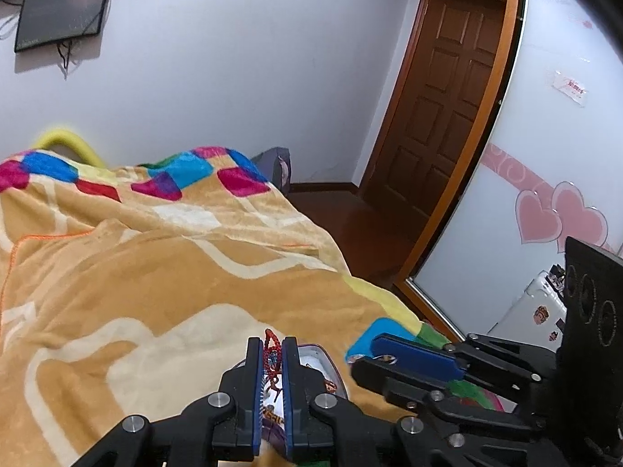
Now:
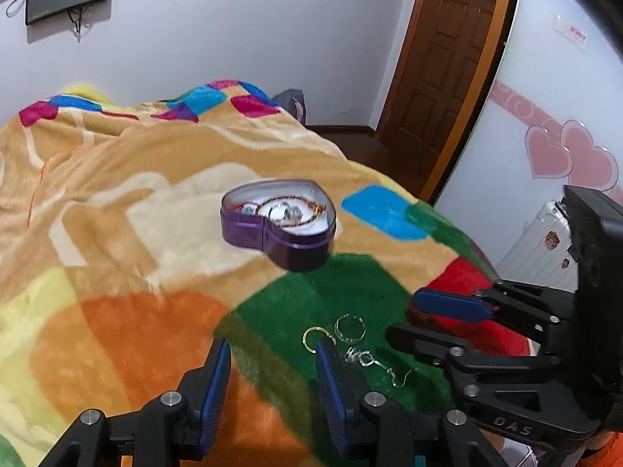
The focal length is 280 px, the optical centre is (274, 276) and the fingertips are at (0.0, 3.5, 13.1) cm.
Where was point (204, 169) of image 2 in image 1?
[193, 315]
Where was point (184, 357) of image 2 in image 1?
out of view
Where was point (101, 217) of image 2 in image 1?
[79, 385]
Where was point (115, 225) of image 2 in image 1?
[97, 400]
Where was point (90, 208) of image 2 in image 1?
[66, 365]
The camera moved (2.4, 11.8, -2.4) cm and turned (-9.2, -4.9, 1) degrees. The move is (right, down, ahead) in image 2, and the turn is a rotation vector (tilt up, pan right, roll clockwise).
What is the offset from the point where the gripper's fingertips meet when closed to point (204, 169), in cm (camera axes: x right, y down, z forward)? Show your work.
Match in image 1: (193, 315)
Lens distortion: too large to triangulate
Estimated depth ≈ 29.7 cm
Right of the camera ≈ -8.0 cm
Down from the camera ≈ -12.3 cm
From the fingertips = (right, down, depth) - fingertips = (-8.0, -12.3, 29.7) - (0.0, 3.5, 13.1) = (-8.0, -15.8, 16.6) cm
Between the fingers? no
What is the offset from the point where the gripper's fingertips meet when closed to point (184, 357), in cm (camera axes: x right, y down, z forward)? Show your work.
Match in image 1: out of view, so can't triangulate
Estimated depth ≈ 14.0 cm
Right of the camera ≈ -4.8 cm
Down from the camera ≈ 4.3 cm
From the fingertips = (right, down, depth) - fingertips = (-4.8, 4.3, 14.0) - (0.0, 3.5, 13.1) = (-4.8, 0.8, 0.9) cm
Between the fingers? maybe
